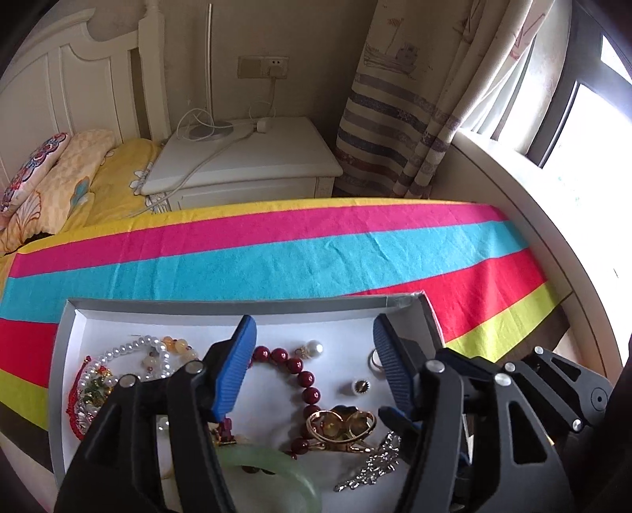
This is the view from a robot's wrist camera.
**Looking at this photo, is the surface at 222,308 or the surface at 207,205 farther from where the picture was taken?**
The surface at 207,205

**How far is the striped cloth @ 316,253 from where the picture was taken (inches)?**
8.9 in

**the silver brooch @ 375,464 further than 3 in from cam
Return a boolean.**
True

